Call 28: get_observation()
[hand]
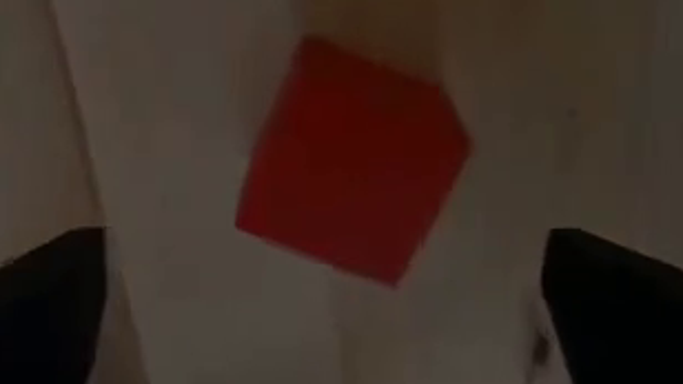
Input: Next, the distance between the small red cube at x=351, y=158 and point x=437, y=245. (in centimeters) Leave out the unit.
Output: 4.5
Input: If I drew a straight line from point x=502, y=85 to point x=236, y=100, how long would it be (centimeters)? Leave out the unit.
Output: 5.2
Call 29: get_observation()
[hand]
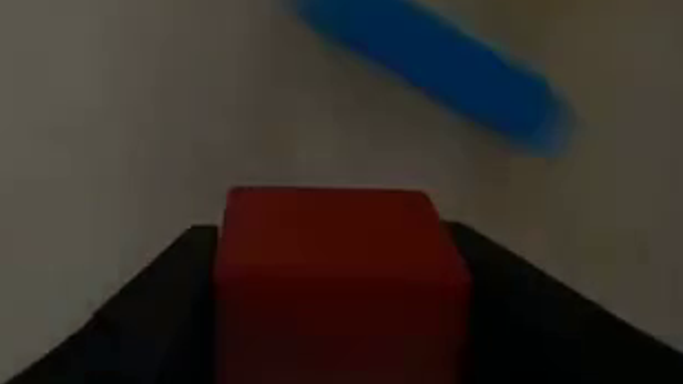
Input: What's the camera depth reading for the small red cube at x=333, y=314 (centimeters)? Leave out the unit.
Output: 8.4
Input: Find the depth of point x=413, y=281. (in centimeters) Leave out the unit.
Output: 8.4
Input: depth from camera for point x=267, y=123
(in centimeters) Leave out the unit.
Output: 18.1
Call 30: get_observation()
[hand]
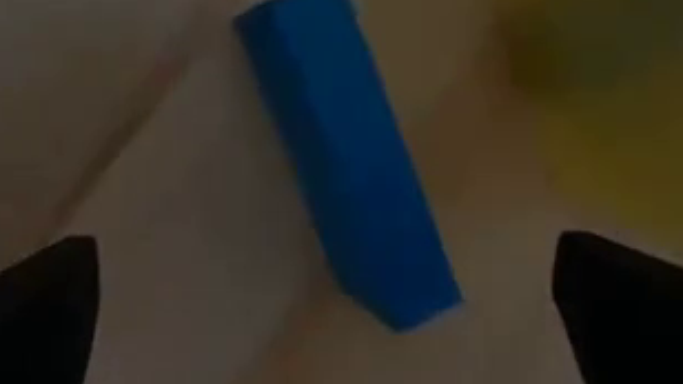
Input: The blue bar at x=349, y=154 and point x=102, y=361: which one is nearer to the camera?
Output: blue bar at x=349, y=154
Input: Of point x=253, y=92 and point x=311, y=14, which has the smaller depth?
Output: point x=311, y=14
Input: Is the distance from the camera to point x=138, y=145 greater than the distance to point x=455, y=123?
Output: Nope.
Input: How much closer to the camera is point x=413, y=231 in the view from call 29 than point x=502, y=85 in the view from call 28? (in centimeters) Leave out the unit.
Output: 4.6
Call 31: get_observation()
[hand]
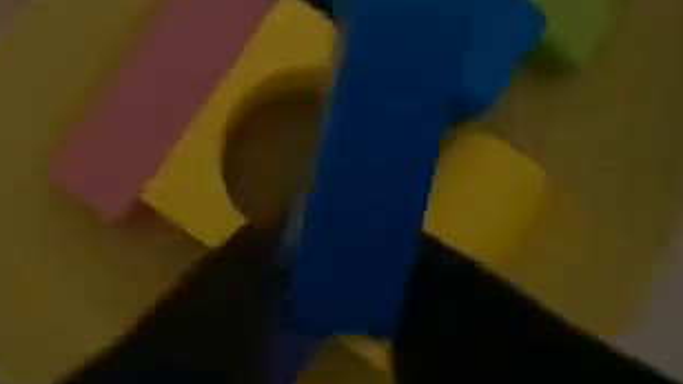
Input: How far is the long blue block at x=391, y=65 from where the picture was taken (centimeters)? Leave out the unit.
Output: 8.4
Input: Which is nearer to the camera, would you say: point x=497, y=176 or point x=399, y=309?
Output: point x=399, y=309
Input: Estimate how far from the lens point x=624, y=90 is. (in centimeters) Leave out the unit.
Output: 20.7
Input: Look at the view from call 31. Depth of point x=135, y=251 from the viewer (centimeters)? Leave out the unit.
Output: 18.9
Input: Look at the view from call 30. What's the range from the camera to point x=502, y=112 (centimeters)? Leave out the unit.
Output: 16.3
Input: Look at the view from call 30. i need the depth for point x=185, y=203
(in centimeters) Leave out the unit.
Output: 14.2
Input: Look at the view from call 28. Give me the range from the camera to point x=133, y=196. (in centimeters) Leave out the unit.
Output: 15.1
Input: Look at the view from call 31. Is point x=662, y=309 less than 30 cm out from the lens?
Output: Yep.
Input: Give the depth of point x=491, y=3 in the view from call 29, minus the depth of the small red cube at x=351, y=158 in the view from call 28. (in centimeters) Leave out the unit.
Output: 5.8
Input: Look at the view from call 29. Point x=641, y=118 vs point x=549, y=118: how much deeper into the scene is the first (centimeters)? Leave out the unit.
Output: 2.9
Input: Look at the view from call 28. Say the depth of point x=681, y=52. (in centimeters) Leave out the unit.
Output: 14.0
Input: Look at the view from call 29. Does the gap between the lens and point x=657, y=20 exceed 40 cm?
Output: Nope.
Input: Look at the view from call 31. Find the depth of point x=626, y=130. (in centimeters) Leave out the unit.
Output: 20.4
